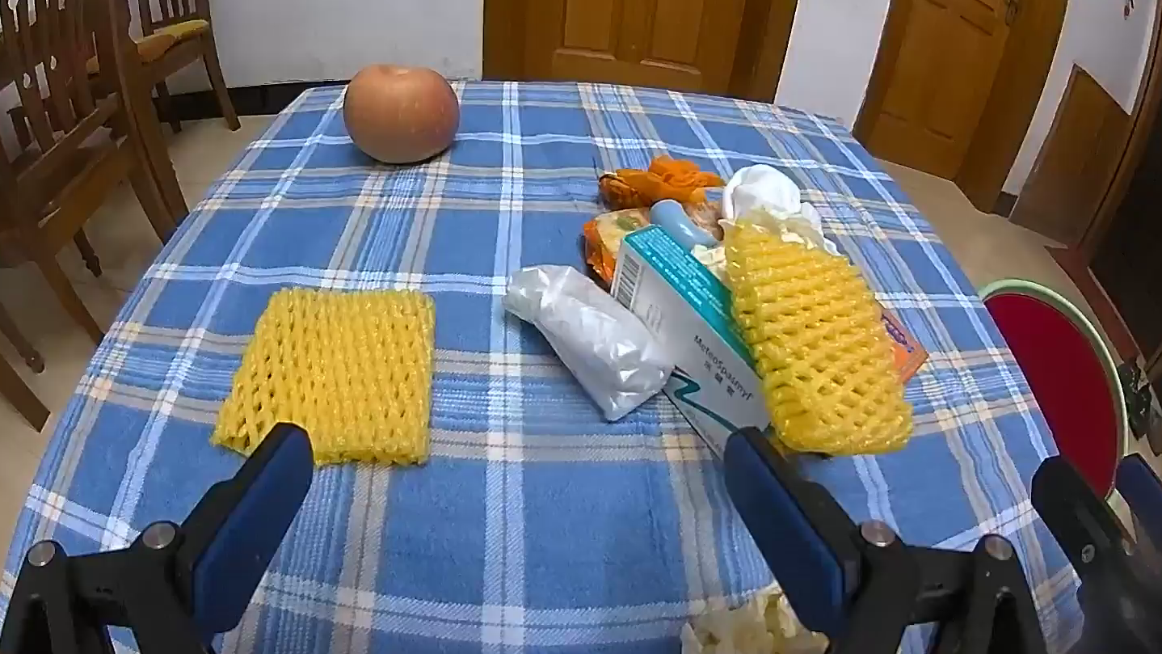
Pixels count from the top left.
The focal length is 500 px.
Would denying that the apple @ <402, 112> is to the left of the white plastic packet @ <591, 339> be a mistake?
yes
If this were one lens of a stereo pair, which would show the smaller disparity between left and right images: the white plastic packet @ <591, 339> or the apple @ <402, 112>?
the apple
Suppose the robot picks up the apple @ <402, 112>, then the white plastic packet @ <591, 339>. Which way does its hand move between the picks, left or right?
right
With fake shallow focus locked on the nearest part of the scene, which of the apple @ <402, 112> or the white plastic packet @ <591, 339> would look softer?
the apple
